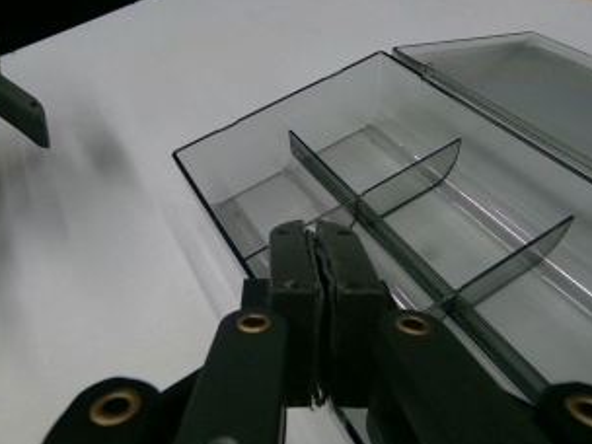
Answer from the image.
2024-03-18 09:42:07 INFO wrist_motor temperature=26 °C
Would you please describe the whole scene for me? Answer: A black gripper with brass-coloured rings at its joints reaches in from the bottom of the view, over a clear plastic container with dividers inside. The container rests on a plain, pale surface, and part of a dark object shows at the upper left.
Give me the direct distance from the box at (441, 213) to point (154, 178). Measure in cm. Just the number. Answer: 16.5
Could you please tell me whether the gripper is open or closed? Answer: The gripper looks closed, with its two fingertips together.
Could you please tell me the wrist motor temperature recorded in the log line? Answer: The recorded wrist motor temperature is 26 °C.
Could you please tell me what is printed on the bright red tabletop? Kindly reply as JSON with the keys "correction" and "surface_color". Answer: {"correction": "The surface is not bright red; it is a plain white or light grey, with no printing visible on it.", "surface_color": "white or light grey"}
